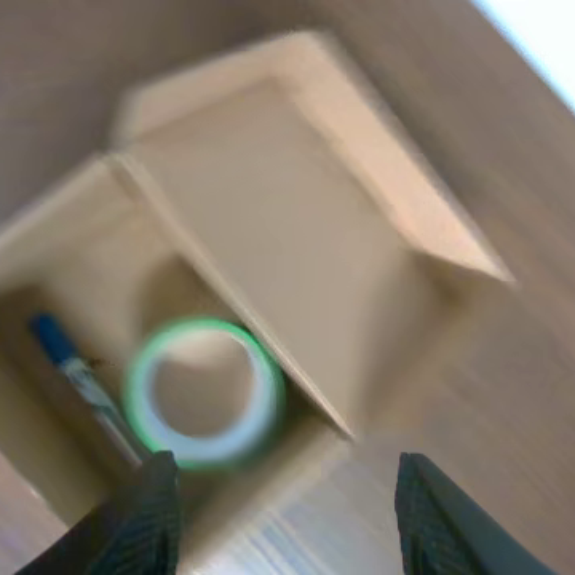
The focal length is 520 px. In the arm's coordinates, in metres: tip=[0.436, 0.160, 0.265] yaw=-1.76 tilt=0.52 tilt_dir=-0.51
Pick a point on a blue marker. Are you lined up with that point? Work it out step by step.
Blue marker: at (45, 328)
Where the gripper would land: (222, 361)
Gap right in the picture ≈ -0.117 m
Gap up in the picture ≈ 0.022 m
Picture right, in the arm's axes = (cos(yaw), sin(yaw)) = (cos(-1.76), sin(-1.76)) = (-0.188, -0.982)
Picture up, in the arm's axes = (-sin(yaw), cos(yaw)) = (0.982, -0.188)
Move = gap right · picture right + gap up · picture up = -0.117 · (-0.188, -0.982) + 0.022 · (0.982, -0.188) = (0.044, 0.111) m
Target = tip + move = (0.436, 0.160) + (0.044, 0.111) = (0.480, 0.271) m
Distance to move = √(0.044² + 0.111²) = 0.119 m
Lined up (within 0.02 m)? 0.119 ≥ 0.02, so no
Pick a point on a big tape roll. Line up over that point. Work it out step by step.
Big tape roll: at (205, 385)
Where the gripper would land: (222, 361)
Gap right in the picture ≈ -0.012 m
Gap up in the picture ≈ -0.017 m
Picture right, in the arm's axes = (cos(yaw), sin(yaw)) = (cos(-1.76), sin(-1.76)) = (-0.188, -0.982)
Picture up, in the arm's axes = (-sin(yaw), cos(yaw)) = (0.982, -0.188)
Move = gap right · picture right + gap up · picture up = -0.012 · (-0.188, -0.982) + (-0.017) · (0.982, -0.188) = (-0.014, 0.015) m
Target = tip + move = (0.436, 0.160) + (-0.014, 0.015) = (0.422, 0.175) m
Distance to move = √((-0.014)² + 0.015²) = 0.021 m
Lined up before the move (within 0.02 m)? 0.021 ≥ 0.02, so no
